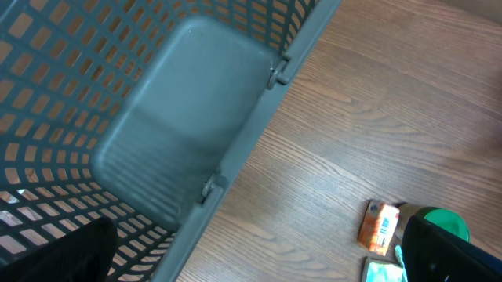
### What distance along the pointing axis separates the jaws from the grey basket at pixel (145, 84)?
approx. 0.392 meters

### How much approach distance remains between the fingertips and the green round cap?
approx. 0.197 meters

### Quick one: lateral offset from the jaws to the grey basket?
left: 0.195 meters

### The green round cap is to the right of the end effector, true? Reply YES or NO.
YES

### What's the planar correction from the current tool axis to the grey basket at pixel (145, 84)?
left: 0.195 meters and down: 0.039 meters

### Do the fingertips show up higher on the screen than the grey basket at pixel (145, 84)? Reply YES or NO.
NO

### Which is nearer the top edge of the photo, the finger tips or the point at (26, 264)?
the finger tips

